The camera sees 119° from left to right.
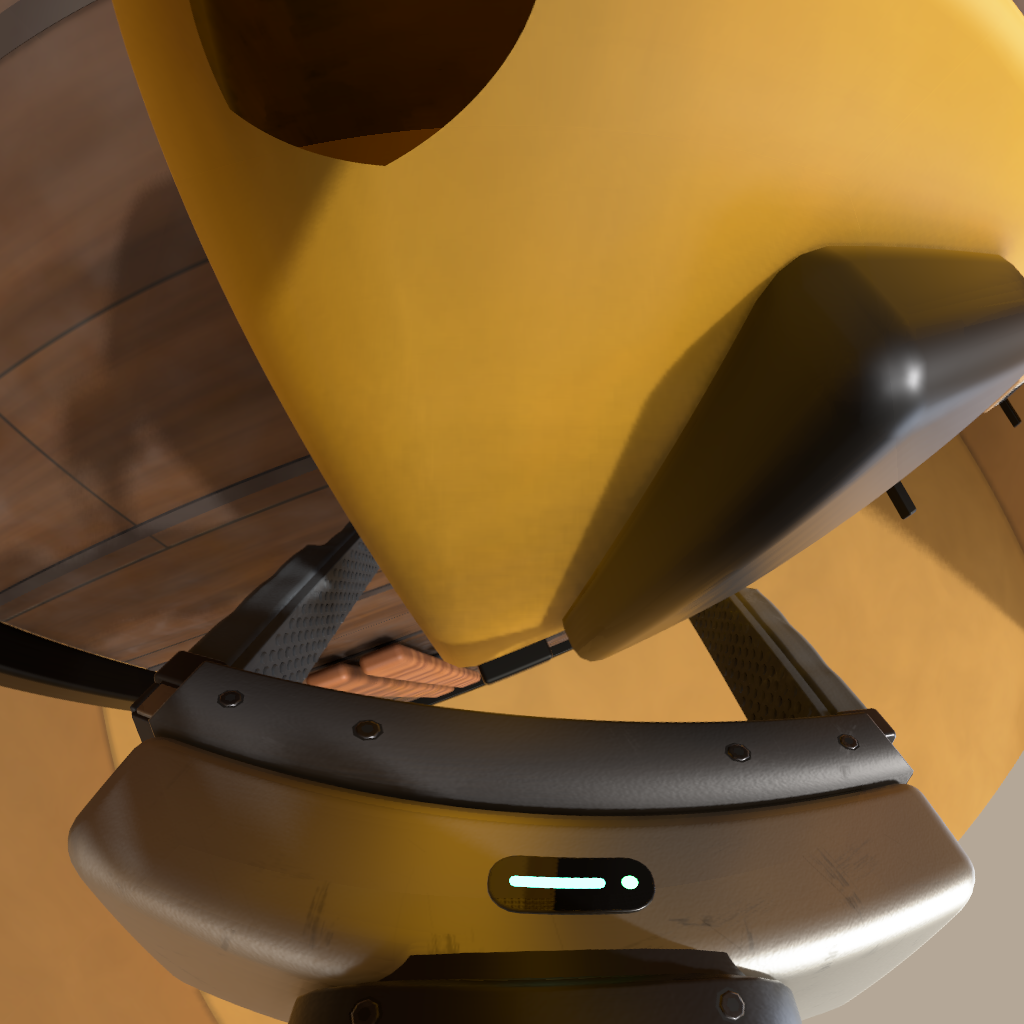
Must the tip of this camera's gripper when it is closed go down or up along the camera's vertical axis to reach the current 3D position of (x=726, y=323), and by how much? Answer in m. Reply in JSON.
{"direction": "up", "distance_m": 0.033}

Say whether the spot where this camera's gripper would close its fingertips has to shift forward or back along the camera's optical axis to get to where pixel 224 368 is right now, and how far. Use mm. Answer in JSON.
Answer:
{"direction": "back", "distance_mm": 73}

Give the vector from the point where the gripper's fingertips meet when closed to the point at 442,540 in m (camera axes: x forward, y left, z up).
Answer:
(-0.159, 0.016, 0.015)

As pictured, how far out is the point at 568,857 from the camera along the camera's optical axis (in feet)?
0.155

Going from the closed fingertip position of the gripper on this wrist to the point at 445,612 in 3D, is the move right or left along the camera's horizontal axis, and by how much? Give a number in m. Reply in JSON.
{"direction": "left", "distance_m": 0.019}

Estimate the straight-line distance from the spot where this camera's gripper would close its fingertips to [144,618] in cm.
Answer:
25.2

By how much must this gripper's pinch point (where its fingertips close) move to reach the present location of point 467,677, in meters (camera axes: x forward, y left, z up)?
(0.627, 0.087, -0.274)

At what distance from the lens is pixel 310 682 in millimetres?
458

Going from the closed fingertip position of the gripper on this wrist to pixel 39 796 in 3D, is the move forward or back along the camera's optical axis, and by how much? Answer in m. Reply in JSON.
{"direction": "forward", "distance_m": 0.557}

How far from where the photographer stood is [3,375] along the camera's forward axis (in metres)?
0.085

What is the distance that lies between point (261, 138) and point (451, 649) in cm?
11.0

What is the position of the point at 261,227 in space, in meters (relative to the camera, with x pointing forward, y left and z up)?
(0.016, 0.010, 0.012)

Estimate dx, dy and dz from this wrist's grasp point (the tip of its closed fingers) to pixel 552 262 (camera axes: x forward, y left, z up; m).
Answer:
(-0.185, 0.007, 0.031)

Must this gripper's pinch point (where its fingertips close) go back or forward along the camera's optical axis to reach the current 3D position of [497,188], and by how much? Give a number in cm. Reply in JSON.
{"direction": "back", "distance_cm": 19.0}

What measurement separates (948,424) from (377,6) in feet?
0.266

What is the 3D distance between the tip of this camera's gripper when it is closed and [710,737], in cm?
14.0

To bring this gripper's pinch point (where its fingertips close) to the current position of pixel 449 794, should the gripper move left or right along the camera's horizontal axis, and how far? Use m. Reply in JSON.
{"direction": "left", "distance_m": 0.017}

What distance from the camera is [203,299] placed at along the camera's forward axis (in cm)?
11.0

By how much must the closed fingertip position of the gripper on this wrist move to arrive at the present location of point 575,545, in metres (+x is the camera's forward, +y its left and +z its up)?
(-0.138, 0.000, 0.013)

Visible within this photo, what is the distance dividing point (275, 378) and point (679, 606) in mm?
62
